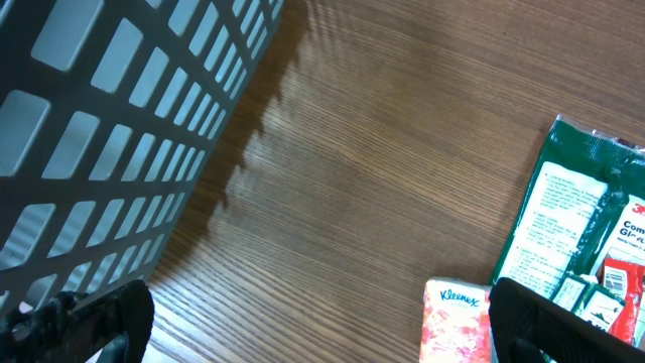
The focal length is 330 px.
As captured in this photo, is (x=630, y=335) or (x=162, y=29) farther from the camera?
(x=630, y=335)

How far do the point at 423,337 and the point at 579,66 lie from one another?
11.16 inches

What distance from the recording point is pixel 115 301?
0.261 ft

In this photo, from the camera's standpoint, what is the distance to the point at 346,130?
12.01 inches

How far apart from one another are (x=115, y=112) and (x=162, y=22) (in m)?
0.044

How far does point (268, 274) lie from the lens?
302 millimetres

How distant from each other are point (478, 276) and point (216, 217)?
0.246 m

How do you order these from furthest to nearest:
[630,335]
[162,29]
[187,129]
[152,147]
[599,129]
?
[599,129]
[630,335]
[187,129]
[152,147]
[162,29]

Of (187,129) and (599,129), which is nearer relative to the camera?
(187,129)

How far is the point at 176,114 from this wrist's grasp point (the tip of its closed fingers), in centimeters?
15.1

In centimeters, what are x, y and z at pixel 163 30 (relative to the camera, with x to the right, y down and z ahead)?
(-7.1, -6.7, 14.4)

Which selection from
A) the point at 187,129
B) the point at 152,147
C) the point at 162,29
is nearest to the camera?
the point at 162,29

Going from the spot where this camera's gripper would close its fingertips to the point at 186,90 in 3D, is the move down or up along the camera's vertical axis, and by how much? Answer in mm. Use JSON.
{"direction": "up", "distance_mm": 88}

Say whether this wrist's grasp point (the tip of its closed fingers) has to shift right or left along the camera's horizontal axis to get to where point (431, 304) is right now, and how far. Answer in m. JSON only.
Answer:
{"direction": "right", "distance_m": 0.091}

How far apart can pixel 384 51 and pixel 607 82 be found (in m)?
0.206

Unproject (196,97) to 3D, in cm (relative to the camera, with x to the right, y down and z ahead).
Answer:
(-8.1, -5.4, 20.8)

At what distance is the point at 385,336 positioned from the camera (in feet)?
0.963

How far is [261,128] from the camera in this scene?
30.9 cm

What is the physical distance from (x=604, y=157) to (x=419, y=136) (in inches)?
6.26

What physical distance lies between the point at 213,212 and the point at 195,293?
0.078m

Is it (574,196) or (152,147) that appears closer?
(152,147)

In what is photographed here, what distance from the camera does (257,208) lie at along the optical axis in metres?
0.305

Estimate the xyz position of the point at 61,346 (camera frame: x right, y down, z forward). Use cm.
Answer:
(-5.2, 3.3, 6.5)

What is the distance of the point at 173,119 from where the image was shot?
0.639ft

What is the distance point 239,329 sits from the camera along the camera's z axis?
30.1 centimetres

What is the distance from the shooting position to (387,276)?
0.971 feet

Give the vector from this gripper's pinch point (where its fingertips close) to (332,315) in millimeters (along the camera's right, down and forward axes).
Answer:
(9, 87, 202)
